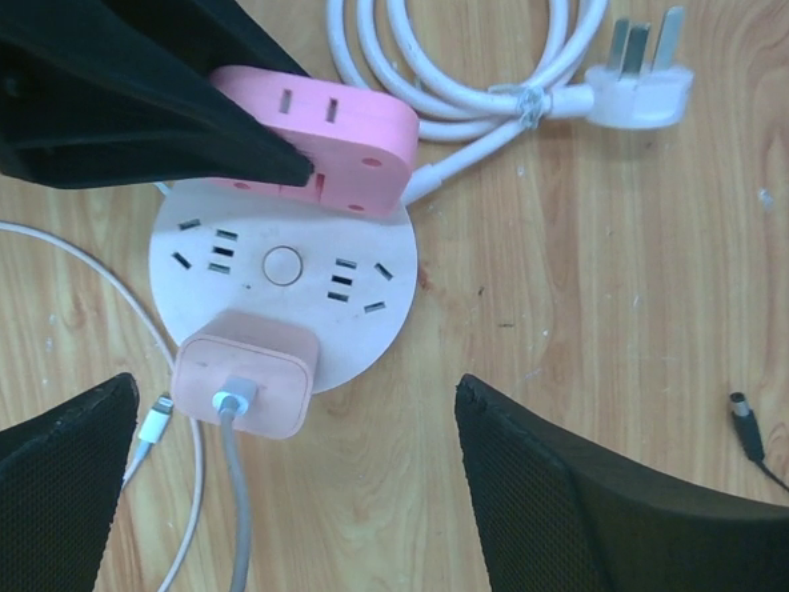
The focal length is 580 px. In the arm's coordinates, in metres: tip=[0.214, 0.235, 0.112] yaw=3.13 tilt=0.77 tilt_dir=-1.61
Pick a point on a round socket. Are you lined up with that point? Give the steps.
Round socket: at (291, 308)
Going straight down, the gripper lands at: (295, 369)
Error right in the image ~ -0.002 m
Error up in the image ~ 0.014 m
Image right, in the arm's axes = (cos(yaw), sin(yaw)) = (cos(3.13), sin(3.13)) = (-1.000, 0.012)
Image up, in the arm's axes = (-sin(yaw), cos(yaw)) = (-0.012, -1.000)
Move = error right * image right + error up * image up = -0.002 * (-1.000, 0.012) + 0.014 * (-0.012, -1.000) = (0.002, -0.014) m
Goal = tip + move = (0.214, 0.235) + (0.002, -0.014) = (0.216, 0.221) m
Length of the move = sqrt(0.002**2 + (-0.014)**2) = 0.014 m
Lined up (within 0.02 m)? 0.014 < 0.02, so yes
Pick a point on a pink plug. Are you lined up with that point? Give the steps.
Pink plug: at (244, 372)
Going straight down, the gripper lands at: (295, 369)
Error right in the image ~ -0.015 m
Error up in the image ~ -0.001 m
Image right, in the arm's axes = (cos(yaw), sin(yaw)) = (cos(3.13), sin(3.13)) = (-1.000, 0.012)
Image up, in the arm's axes = (-sin(yaw), cos(yaw)) = (-0.012, -1.000)
Move = error right * image right + error up * image up = -0.015 * (-1.000, 0.012) + (-0.001) * (-0.012, -1.000) = (0.015, 0.001) m
Goal = tip + move = (0.214, 0.235) + (0.015, 0.001) = (0.229, 0.236) m
Length of the move = sqrt(0.015**2 + 0.001**2) = 0.015 m
Lined up (within 0.02 m)? 0.015 < 0.02, so yes
